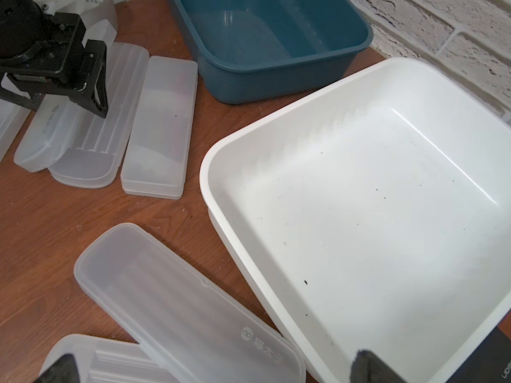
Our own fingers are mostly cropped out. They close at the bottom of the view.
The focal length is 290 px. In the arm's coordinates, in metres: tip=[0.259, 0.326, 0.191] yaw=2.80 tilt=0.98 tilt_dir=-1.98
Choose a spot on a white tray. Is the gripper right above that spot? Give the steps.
White tray: at (393, 216)
Spot straight below the gripper: (197, 376)
Gap right in the image ≈ 0.219 m
Gap up in the image ≈ 0.153 m
Image right, in the arm's axes = (cos(yaw), sin(yaw)) = (cos(2.80), sin(2.80)) = (-0.942, 0.335)
Image up, in the arm's axes = (-sin(yaw), cos(yaw)) = (-0.335, -0.942)
Move = gap right * image right + gap up * image up = 0.219 * (-0.942, 0.335) + 0.153 * (-0.335, -0.942) = (-0.258, -0.071) m
New position = tip + move = (0.259, 0.326) + (-0.258, -0.071) = (0.001, 0.255) m
Distance to move = sqrt((-0.258)^2 + (-0.071)^2) = 0.268 m
Lined up (within 0.02 m)? 0.268 >= 0.02, so no
